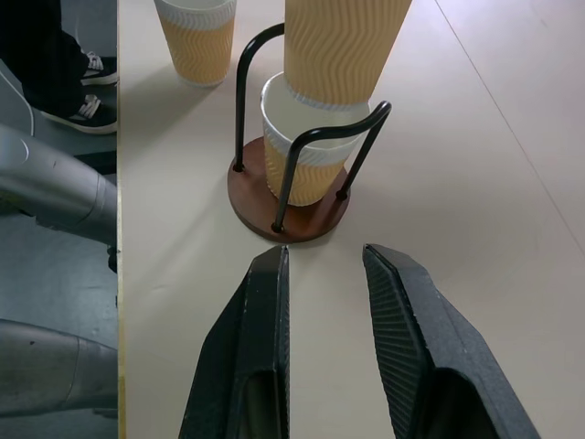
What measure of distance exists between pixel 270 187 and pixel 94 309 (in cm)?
89.4

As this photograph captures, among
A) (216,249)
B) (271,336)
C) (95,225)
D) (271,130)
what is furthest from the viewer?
(95,225)

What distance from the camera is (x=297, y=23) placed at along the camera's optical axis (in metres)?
0.176

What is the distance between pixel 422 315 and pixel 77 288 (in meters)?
1.126

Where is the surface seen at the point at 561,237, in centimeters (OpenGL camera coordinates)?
(25.8, -1.9, -33.9)

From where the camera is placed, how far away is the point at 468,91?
1.338ft

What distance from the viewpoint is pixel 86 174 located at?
46.7cm

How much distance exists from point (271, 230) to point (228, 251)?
0.038 meters

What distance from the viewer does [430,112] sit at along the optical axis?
1.264 feet

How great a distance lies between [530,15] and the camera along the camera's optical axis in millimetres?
496

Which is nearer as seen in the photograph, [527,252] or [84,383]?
[527,252]

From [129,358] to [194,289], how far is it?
62 mm

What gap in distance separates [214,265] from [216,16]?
0.660 feet

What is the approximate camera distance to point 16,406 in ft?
1.225

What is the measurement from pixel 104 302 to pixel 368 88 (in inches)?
39.90

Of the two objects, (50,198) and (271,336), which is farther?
(50,198)

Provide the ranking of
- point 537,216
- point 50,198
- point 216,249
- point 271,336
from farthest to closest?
1. point 50,198
2. point 537,216
3. point 216,249
4. point 271,336

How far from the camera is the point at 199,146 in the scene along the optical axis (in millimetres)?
325

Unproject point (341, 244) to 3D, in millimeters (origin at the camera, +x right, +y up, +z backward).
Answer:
(44, -23, -302)

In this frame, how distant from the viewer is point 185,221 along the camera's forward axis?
0.957 feet

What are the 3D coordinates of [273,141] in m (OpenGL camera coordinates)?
(-0.010, 0.050, -0.237)

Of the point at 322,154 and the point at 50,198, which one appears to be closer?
the point at 322,154

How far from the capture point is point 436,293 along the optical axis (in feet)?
0.241
